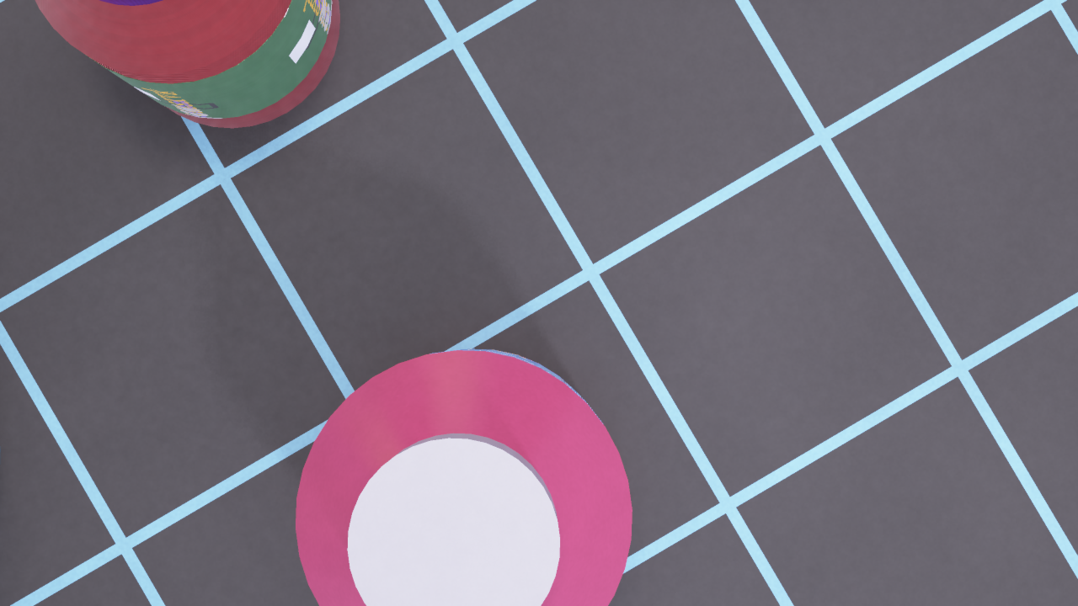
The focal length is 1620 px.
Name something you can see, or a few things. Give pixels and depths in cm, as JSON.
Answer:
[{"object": "bottle", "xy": [464, 491], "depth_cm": 22.9}]

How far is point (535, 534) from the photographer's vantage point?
0.23 m

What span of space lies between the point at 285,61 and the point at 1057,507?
0.601 ft

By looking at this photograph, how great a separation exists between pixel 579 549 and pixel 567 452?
0.049 ft

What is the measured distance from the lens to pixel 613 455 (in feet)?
0.86

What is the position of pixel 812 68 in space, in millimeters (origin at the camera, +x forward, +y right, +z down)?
(342, 58, -50)

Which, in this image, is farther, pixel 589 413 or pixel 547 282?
pixel 547 282

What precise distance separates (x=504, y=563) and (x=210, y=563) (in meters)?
0.13

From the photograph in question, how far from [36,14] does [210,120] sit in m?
0.05

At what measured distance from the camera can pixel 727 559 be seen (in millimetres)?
340

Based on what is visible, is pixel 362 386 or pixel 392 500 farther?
pixel 362 386

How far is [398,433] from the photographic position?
0.25 m

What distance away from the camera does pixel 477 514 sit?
22.9cm

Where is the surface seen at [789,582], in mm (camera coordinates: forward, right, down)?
(340, 52, 58)

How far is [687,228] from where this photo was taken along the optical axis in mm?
341

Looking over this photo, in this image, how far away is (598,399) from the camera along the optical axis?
0.34 meters

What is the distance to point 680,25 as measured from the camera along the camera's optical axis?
1.124 feet

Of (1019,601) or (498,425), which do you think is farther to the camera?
(1019,601)
